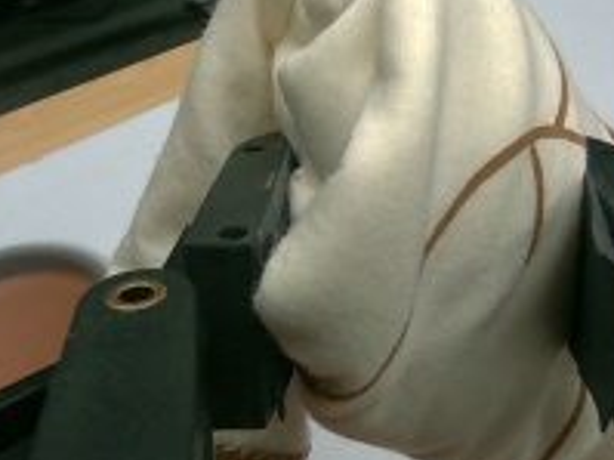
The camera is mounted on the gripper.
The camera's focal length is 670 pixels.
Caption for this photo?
Gripper holding patterned fabric
For pixel 291,29 and the cream cloth @ 418,149, how much farther from the camera is the first?
23 mm
How far off is pixel 57,47 from whoever took this picture?
2005 mm
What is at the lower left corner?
It is part of a dark gripper, with a brass-coloured ring around a hole.
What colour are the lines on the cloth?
Brown
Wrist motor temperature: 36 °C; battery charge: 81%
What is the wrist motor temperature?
The wrist motor temperature is 36 °C.
